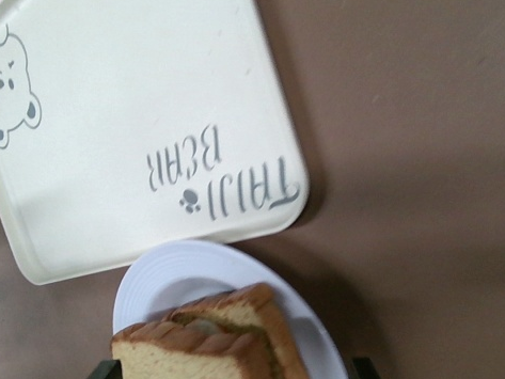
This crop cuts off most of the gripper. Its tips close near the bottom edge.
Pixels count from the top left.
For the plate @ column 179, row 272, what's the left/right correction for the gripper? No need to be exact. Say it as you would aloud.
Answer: Five centimetres left
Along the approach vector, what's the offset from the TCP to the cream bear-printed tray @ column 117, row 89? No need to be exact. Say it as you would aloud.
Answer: Nineteen centimetres
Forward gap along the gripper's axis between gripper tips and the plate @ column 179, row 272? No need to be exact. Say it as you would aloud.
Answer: Fifteen centimetres
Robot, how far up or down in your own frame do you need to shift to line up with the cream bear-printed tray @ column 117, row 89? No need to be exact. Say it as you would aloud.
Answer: Fourteen centimetres up
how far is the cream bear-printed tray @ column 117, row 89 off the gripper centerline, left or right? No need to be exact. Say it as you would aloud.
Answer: Eleven centimetres left
